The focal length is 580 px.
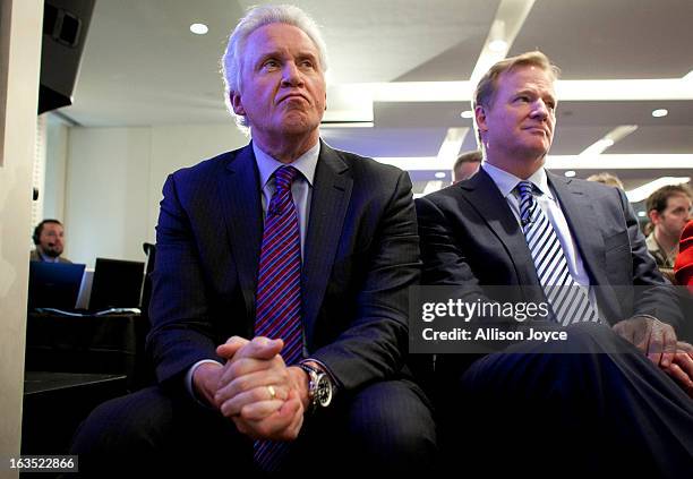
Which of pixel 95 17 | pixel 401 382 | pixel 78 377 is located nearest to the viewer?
pixel 401 382

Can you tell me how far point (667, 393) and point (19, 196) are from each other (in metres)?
1.35

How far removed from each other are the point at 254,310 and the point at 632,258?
3.38 feet

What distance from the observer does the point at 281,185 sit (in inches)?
50.5

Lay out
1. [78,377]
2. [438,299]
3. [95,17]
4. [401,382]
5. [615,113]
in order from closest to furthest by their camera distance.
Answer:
[401,382]
[438,299]
[78,377]
[95,17]
[615,113]

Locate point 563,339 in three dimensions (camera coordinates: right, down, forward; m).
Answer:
(0.36, 0.17, 0.98)

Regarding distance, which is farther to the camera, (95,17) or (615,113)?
(615,113)

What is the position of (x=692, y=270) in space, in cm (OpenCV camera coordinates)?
(97, 9, 164)

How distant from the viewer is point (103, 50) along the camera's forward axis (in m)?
5.48

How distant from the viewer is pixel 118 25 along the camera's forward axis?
4969 mm

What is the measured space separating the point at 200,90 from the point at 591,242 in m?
5.73

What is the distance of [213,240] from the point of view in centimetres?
121

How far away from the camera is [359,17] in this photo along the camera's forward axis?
4676 millimetres

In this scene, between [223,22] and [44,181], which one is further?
[44,181]

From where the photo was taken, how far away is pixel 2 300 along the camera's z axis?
4.13 ft

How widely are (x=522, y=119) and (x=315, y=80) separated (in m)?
0.63

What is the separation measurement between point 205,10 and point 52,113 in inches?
150

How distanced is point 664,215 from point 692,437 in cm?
296

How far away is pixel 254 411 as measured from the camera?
860mm

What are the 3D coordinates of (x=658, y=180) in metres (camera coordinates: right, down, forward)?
(5.65, -1.07, 10.53)

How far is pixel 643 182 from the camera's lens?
10.8 metres

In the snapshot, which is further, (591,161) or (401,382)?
(591,161)

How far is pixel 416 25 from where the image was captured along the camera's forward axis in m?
4.83
